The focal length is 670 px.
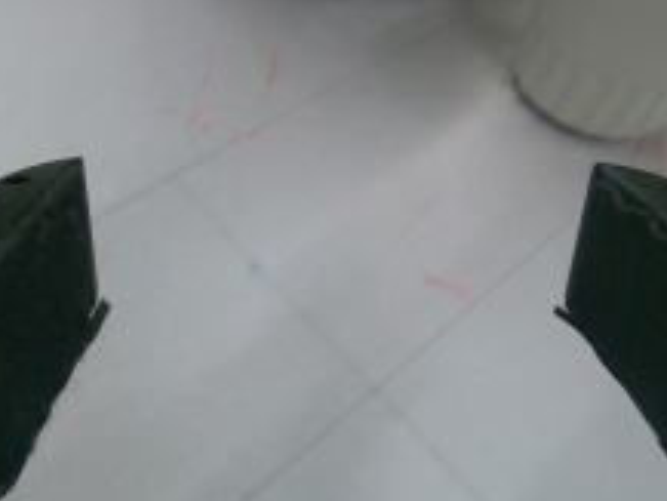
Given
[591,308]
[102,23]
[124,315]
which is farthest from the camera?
[102,23]

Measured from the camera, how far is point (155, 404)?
0.551ft

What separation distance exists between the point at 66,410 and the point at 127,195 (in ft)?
0.231

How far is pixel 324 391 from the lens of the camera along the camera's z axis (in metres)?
0.178

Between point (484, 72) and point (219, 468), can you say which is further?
point (484, 72)

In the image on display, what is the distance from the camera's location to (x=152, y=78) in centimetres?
23.3

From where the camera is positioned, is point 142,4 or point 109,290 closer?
point 109,290

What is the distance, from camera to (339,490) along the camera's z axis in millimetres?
164

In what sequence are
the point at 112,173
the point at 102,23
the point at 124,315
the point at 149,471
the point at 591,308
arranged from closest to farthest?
the point at 591,308
the point at 149,471
the point at 124,315
the point at 112,173
the point at 102,23

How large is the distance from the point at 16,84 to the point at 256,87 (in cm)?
8.2

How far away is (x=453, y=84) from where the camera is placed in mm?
256

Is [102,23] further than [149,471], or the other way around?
[102,23]

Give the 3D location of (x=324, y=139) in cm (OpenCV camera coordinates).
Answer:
(-0.4, -3.8, 23.0)

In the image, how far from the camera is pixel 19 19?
240mm

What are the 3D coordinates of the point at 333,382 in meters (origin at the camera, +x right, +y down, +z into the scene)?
(0.000, 0.036, 0.180)

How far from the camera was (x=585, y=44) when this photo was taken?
0.220 meters

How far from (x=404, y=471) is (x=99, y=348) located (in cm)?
8.6

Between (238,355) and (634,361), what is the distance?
0.357 ft

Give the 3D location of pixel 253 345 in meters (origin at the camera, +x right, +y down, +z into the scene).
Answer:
(-0.022, 0.026, 0.182)

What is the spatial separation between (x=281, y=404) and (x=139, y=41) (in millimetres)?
148

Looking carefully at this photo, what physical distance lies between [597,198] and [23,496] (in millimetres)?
138

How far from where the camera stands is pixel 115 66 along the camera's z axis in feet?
0.769

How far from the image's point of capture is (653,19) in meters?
0.205
